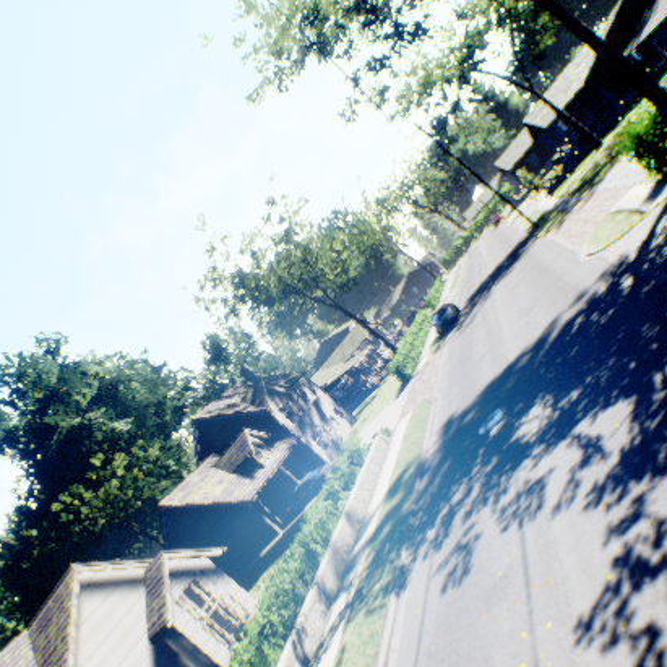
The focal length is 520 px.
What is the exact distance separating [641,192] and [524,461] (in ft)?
48.9

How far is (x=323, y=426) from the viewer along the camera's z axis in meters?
45.6

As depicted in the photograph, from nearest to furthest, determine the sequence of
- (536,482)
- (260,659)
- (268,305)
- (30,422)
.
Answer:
(536,482)
(260,659)
(268,305)
(30,422)

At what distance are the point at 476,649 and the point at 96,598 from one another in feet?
62.1

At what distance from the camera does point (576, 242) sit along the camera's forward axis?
25176mm

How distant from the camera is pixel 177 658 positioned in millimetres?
20690

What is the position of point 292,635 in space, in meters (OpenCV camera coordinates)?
(-1.12, 8.34, 13.29)

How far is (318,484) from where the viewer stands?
32228 mm

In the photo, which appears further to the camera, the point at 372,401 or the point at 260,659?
the point at 372,401

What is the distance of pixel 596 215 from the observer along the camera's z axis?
26016 millimetres

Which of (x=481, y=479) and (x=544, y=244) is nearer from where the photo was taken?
(x=481, y=479)

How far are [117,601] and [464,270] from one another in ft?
214

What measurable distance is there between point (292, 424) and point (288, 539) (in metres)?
13.8

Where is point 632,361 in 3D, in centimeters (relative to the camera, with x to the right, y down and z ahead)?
(625, 68, 1129)

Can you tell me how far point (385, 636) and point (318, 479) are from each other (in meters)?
22.0

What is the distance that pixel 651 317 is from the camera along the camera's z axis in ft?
39.9

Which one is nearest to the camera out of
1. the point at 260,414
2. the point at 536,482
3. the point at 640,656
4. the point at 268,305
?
the point at 640,656

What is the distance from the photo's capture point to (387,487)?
20.1m

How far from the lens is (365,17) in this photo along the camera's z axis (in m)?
27.4

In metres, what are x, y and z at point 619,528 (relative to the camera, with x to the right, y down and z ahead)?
(4.14, 2.89, 7.50)

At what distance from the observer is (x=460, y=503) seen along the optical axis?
13039mm

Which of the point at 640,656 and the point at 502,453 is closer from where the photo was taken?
the point at 640,656

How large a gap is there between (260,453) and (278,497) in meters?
3.56
